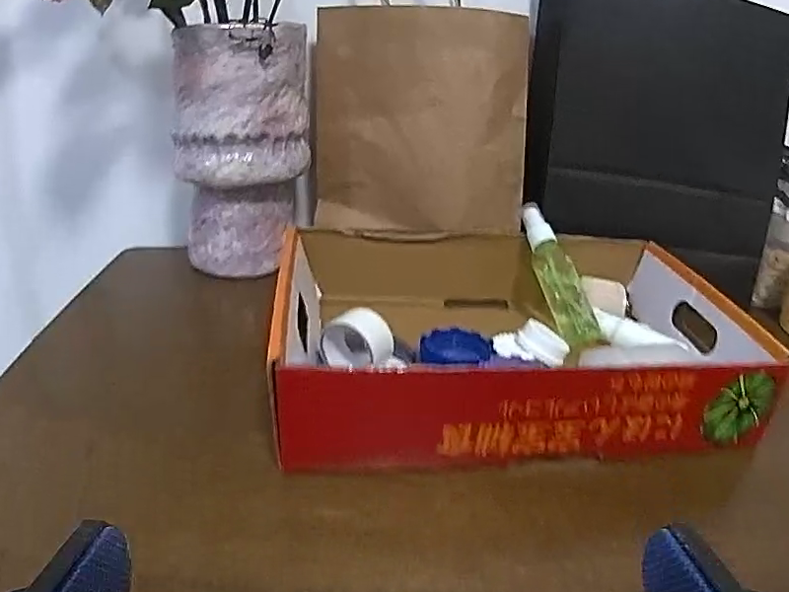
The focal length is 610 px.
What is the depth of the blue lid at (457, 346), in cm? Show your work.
Actual span ≈ 5.3 cm
Edge pixels: (419, 346), (492, 347)
Span in pixels = √((492 − 419)² + (347 − 346)²) = 73 px
Depth = focal length × actual span / span in pixels = 610 × 5.3 / 73 = 44.3 cm
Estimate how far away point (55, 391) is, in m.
0.379
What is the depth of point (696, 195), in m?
0.515
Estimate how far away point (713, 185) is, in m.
0.509
